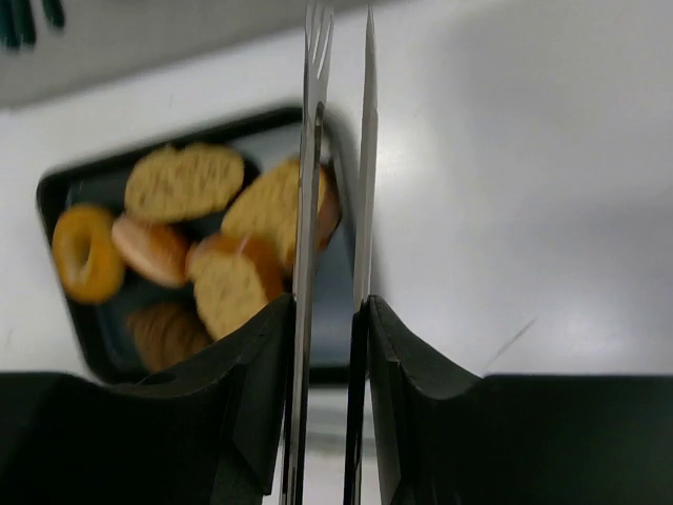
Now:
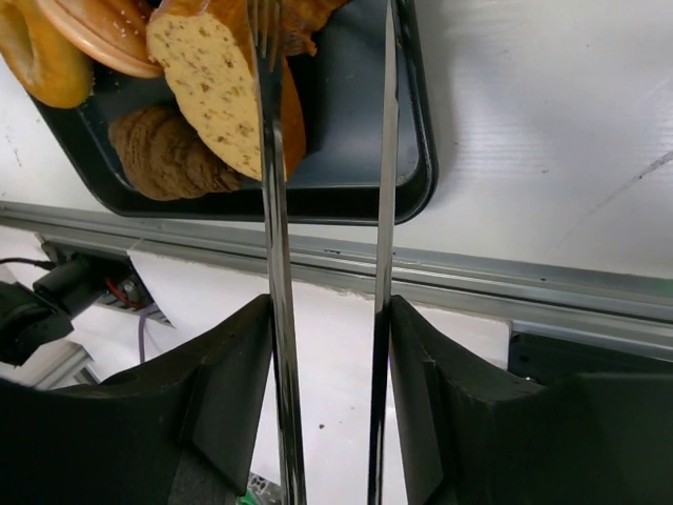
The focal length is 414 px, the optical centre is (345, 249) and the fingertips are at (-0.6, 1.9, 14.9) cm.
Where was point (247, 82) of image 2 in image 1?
[258, 294]
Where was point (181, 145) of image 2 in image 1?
[190, 332]
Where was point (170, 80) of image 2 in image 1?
[198, 289]
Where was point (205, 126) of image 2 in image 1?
[215, 319]
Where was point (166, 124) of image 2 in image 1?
[182, 316]
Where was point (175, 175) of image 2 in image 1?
[182, 351]
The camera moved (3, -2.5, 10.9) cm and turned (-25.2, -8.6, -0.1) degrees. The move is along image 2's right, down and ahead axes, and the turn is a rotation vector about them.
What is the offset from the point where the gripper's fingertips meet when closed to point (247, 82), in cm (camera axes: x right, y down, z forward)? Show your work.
In image 1: (258, 294)
Lens distortion: small
Without the rotation = (258, 294) rotated by (25.2, 8.6, 0.1) degrees = (320, 107)
Parallax in x = 320 - 247 = 73 px
Pixels from centre = 320 - 345 = -25 px
Depth = (focal length × move right - pixels from centre × move ahead) / parallax = (414 × 3 - (-25) × 10.9) / 73 = (1242 - (-272.5)) / 73 = 1514.5 / 73 = 20.7 cm
Right of the camera = (x - centre x) × depth / focal length = (247 - 345) × 20.7 / 414 = -4.9 cm
Down from the camera = (y - centre y) × depth / focal length = (82 - 249) × 20.7 / 414 = -8.3 cm
Offset = (right, down, depth) - fingertips = (-4.9, -8.3, 20.7) - (-0.6, 1.9, 14.9) = (-4.3, -10.2, 5.8) cm
Between the fingers? no
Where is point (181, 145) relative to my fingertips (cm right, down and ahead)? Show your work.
In image 1: (190, 332)
Lens distortion: small
Without the rotation = (190, 332) rotated by (25.2, 8.6, 0.1) degrees = (257, 147)
Parallax in x = 257 - 181 = 76 px
Pixels from centre = 257 - 345 = -88 px
Depth = (focal length × move right - pixels from centre × move ahead) / parallax = (414 × 3 - (-88) × 10.9) / 76 = (1242 - (-959.2)) / 76 = 2201.2 / 76 = 29.0 cm
Right of the camera ≈ -11.6 cm
Down from the camera ≈ -7.3 cm
Offset = (right, down, depth) - fingertips = (-11.6, -7.3, 29.0) - (-0.6, 1.9, 14.9) = (-11.0, -9.2, 14.1) cm
Between the fingers? no
